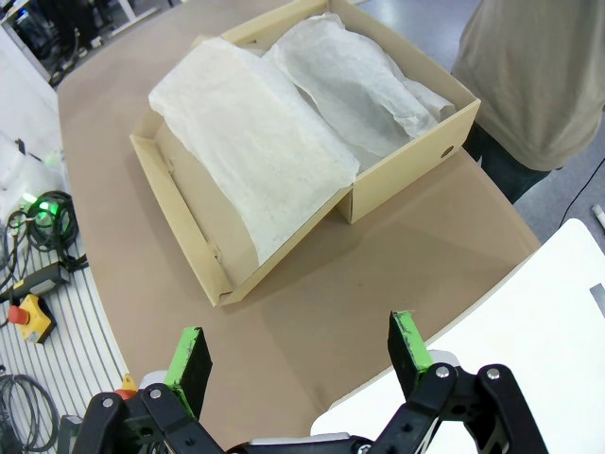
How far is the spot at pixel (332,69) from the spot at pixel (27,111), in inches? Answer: 70.7
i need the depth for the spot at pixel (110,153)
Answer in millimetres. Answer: 555
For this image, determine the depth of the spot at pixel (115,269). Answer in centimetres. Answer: 47.1
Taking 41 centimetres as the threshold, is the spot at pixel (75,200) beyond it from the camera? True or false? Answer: True
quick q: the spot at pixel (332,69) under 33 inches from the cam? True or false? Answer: True
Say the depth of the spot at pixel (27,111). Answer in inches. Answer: 51.8
